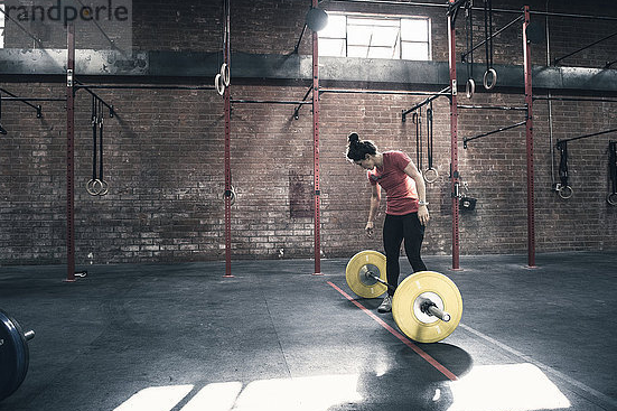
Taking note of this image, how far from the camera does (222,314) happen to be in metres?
3.57

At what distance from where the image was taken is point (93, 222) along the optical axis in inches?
263

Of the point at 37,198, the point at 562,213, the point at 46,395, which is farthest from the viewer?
the point at 562,213

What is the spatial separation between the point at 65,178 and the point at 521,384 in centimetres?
714

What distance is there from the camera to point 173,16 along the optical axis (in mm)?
6989

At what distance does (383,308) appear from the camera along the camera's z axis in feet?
11.5

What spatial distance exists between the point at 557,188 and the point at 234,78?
6.53 meters

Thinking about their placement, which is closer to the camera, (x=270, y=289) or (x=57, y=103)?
(x=270, y=289)

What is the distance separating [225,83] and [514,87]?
19.5 ft

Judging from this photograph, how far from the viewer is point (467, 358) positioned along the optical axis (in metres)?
2.46

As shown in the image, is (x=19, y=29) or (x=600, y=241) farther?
(x=600, y=241)

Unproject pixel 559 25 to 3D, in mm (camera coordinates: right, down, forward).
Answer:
(5050, -3636, 8008)

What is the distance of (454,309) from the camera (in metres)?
2.60

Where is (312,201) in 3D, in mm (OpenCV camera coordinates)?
(78, -83, 7160)

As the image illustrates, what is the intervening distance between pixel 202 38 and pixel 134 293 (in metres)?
4.82

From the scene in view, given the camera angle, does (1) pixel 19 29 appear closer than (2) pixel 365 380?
No

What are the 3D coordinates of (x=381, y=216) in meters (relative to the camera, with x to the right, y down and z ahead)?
(1.36, 0.21, 7.37)

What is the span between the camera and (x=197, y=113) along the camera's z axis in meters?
6.98

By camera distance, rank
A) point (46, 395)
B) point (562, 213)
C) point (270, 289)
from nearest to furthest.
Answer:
1. point (46, 395)
2. point (270, 289)
3. point (562, 213)

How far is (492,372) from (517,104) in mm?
7041

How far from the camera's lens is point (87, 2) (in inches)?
272

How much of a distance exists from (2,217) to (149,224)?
2400 millimetres

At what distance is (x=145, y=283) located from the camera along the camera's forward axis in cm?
500
